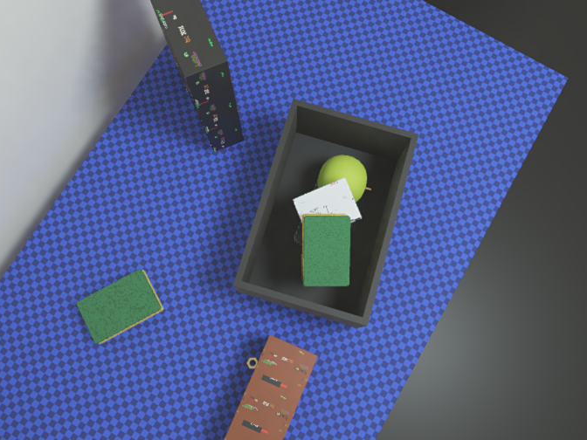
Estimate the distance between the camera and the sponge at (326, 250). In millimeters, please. 839 millimeters
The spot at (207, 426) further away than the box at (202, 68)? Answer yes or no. Yes
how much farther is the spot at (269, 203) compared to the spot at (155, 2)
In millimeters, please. 175 millimeters
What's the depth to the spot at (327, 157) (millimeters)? 1001 millimeters
